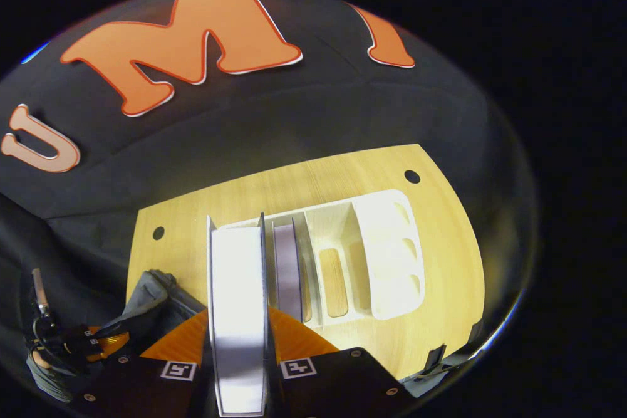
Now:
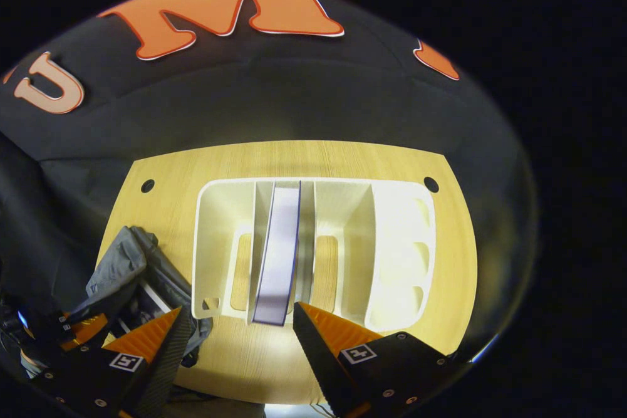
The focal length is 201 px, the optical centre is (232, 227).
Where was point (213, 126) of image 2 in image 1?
[205, 169]
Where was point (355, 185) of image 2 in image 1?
[338, 205]
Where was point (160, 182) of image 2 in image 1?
[169, 228]
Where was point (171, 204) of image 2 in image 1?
[184, 247]
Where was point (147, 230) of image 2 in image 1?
[165, 271]
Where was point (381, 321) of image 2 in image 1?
[385, 310]
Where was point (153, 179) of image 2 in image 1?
[162, 226]
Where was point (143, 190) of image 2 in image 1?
[155, 237]
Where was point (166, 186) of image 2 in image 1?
[175, 231]
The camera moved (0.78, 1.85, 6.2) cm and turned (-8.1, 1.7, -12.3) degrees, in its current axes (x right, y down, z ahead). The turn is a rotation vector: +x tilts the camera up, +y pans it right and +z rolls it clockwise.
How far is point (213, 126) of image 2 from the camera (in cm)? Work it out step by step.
Same point in image 1: (205, 169)
Lens distortion: too large to triangulate
Depth by eye ≈ 45.8 cm
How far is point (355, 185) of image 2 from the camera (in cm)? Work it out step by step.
Same point in image 1: (338, 205)
Lens distortion: too large to triangulate
Depth by eye ≈ 22.9 cm
